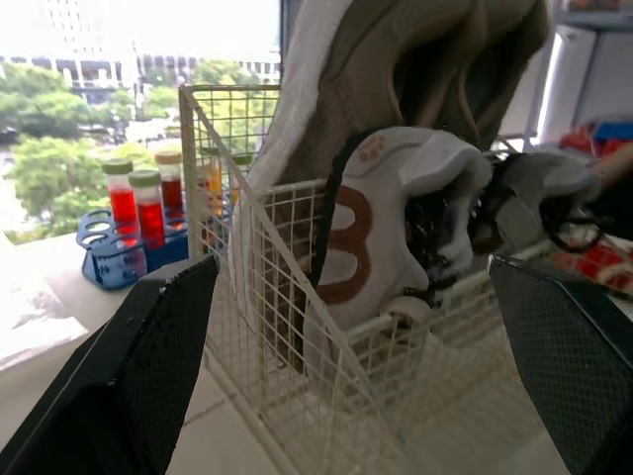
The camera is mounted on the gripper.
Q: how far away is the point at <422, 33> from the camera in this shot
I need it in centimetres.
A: 19.9 cm
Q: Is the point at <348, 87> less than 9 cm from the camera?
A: No
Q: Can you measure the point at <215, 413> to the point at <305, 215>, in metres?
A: 0.164 m
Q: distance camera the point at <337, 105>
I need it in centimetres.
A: 20.6 cm
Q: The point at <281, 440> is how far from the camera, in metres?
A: 0.257 m
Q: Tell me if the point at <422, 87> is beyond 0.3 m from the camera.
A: No
